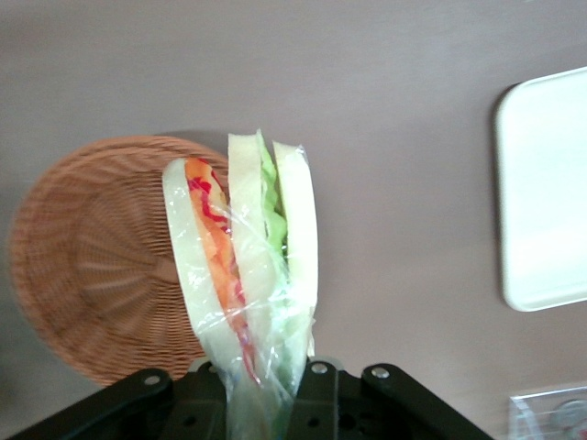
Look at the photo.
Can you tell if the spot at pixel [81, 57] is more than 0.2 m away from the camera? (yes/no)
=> yes
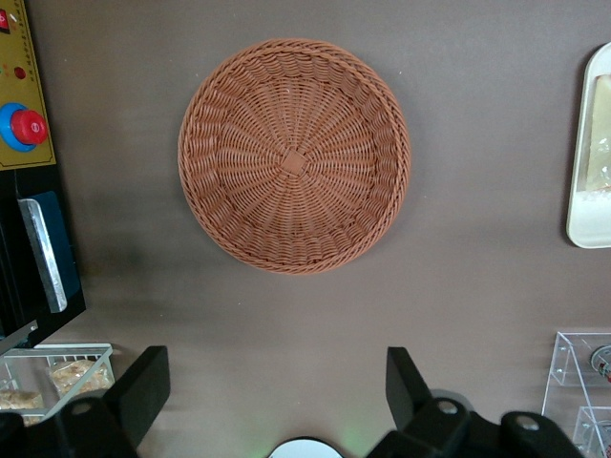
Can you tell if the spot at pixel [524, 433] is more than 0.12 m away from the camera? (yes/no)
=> no
